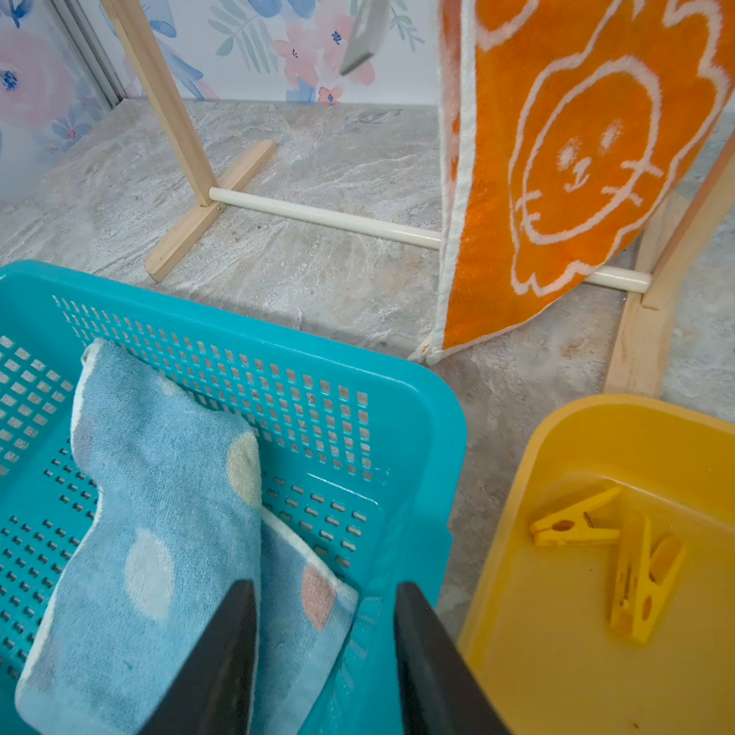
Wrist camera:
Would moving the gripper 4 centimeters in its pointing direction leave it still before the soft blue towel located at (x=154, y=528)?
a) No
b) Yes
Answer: b
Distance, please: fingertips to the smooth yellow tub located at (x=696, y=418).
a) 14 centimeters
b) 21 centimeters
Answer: b
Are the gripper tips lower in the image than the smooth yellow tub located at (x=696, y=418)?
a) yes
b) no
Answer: a
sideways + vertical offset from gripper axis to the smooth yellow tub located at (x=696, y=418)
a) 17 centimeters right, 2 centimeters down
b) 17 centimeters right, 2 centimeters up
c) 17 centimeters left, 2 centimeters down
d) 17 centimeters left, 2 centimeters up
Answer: a
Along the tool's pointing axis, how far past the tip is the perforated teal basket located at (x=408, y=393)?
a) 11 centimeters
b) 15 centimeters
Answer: a
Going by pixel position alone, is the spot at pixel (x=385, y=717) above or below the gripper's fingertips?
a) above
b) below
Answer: b
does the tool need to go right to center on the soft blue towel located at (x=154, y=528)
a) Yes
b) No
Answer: b
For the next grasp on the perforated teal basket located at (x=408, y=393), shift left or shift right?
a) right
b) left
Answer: a
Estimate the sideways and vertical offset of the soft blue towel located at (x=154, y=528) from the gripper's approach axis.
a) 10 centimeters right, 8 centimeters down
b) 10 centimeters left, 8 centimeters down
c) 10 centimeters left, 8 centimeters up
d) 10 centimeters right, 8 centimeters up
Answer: b
